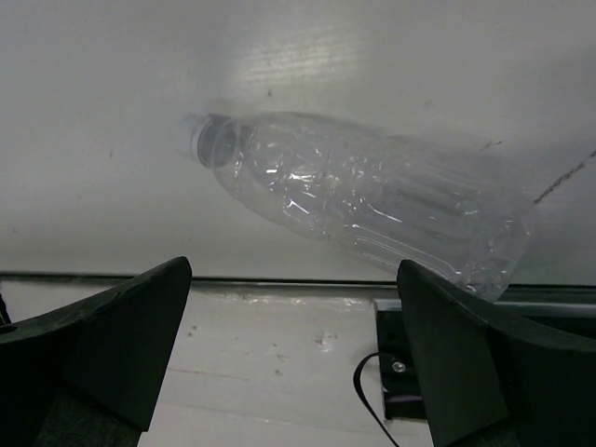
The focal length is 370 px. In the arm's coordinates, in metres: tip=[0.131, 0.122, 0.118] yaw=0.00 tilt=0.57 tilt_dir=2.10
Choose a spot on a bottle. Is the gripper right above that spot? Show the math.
Bottle: pixel (392, 199)
Where the gripper would land: (348, 192)
Gap right in the image ≈ 0.029 m
Gap up in the image ≈ -0.002 m
Image right, in the arm's axes = (cos(yaw), sin(yaw)) = (cos(0.00), sin(0.00)) = (1.000, 0.000)
Image up, in the arm's axes = (-sin(yaw), cos(yaw)) = (0.000, 1.000)
Move = gap right · image right + gap up · image up = 0.029 · (1.000, 0.000) + (-0.002) · (0.000, 1.000) = (0.029, -0.002) m
Goal = tip + move = (0.131, 0.122) + (0.029, -0.002) = (0.160, 0.120) m
Length of the move = √(0.029² + (-0.002)²) = 0.029 m
Lined up (within 0.02 m)? 0.029 ≥ 0.02, so no
